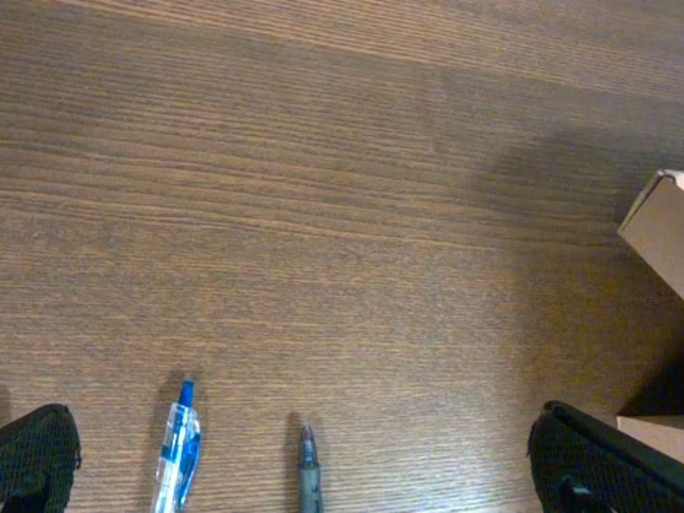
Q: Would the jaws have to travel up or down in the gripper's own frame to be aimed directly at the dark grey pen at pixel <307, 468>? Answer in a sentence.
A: In gripper coordinates, the vertical direction toward the dark grey pen at pixel <307, 468> is down.
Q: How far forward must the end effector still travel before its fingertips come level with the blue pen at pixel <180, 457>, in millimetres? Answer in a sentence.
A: In the pointing direction, the distance still to close between the jaws and the blue pen at pixel <180, 457> is 74 mm.
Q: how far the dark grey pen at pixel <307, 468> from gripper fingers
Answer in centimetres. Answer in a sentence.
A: Measured from the fingertips, the dark grey pen at pixel <307, 468> is 13.6 cm away.
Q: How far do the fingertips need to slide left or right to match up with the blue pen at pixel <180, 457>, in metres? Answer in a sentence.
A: Laterally, the blue pen at pixel <180, 457> lies away from the gripper tips by 0.056 m to the left.
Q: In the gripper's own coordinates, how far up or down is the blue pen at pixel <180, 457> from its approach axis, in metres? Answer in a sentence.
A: The TCP, moving up or down in the tool frame to center on the blue pen at pixel <180, 457>, needs to go 0.093 m down.
